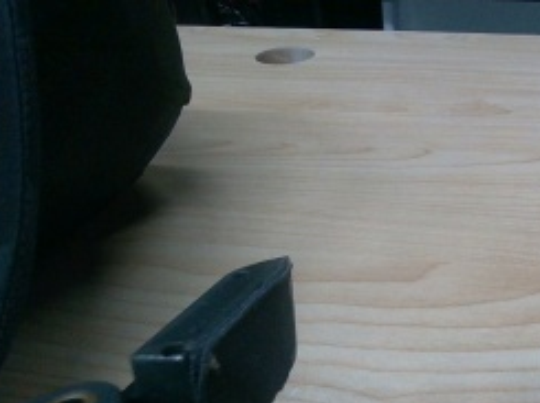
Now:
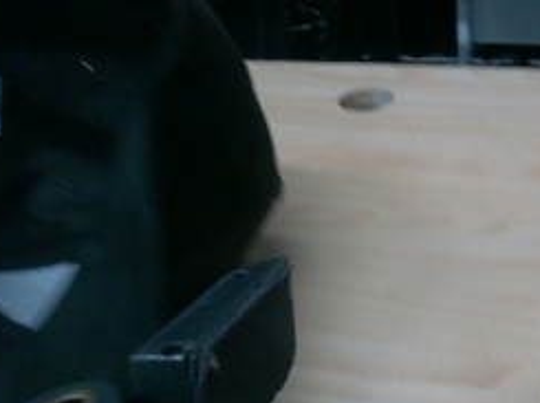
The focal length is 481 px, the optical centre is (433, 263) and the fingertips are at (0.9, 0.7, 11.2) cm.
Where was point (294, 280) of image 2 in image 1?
[204, 204]
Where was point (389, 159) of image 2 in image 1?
[308, 102]
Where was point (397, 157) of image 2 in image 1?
[318, 100]
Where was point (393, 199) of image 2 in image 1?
[313, 133]
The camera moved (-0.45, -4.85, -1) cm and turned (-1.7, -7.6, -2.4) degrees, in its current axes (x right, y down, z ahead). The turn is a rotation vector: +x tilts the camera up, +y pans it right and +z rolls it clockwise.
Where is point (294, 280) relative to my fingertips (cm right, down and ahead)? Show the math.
Same point in image 1: (204, 204)
Lens distortion: small
Without the rotation = (204, 204) rotated by (1.7, 7.6, 2.4) degrees = (280, 185)
Disparity in y = 185 - 280 = -95 px
Pixels from centre = 185 - 263 = -78 px
Depth = (focal length * move down - pixels from centre * move ahead) / disparity = (481 * (-4.85) - (-78) * (-1)) / (-95) = (-2332.85 - 78) / (-95) = -2410.85 / (-95) = 25.4 cm
Right of the camera = (x - centre x) * depth / focal length = (294 - 433) * 25.4 / 481 = -7.3 cm
Down from the camera = (y - centre y) * depth / focal length = (280 - 263) * 25.4 / 481 = 0.9 cm
From the fingertips = (right, down, depth) - fingertips = (-7.3, 0.9, 25.4) - (0.9, 0.7, 11.2) = (-8.2, 0.2, 14.2) cm
Between the fingers? no
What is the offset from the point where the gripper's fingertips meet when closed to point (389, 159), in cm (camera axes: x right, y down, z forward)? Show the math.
Same point in image 1: (308, 102)
Lens distortion: small
Without the rotation = (308, 102) rotated by (1.7, 7.6, 2.4) degrees = (380, 86)
Disparity in y = 86 - 159 = -73 px
Pixels from centre = 86 - 263 = -177 px
Depth = (focal length * move down - pixels from centre * move ahead) / disparity = (481 * (-4.85) - (-177) * (-1)) / (-73) = (-2332.85 - 177) / (-73) = -2509.85 / (-73) = 34.4 cm
Right of the camera = (x - centre x) * depth / focal length = (389 - 433) * 34.4 / 481 = -3.1 cm
Down from the camera = (y - centre y) * depth / focal length = (159 - 263) * 34.4 / 481 = -7.4 cm
From the fingertips = (right, down, depth) - fingertips = (-3.1, -7.4, 34.4) - (0.9, 0.7, 11.2) = (-4.0, -8.1, 23.2) cm
Between the fingers? no
